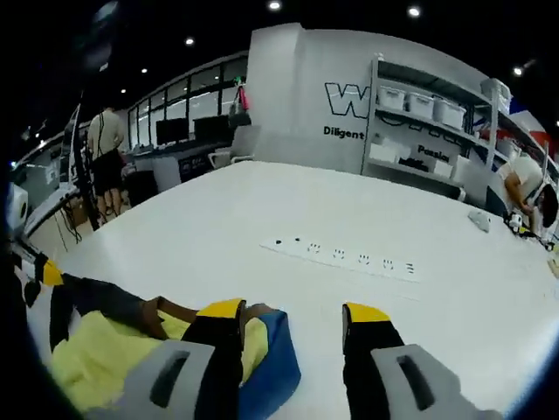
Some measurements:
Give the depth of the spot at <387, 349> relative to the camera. 5.0 cm
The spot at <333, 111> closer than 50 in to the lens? no
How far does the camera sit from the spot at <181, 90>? 296.4 cm
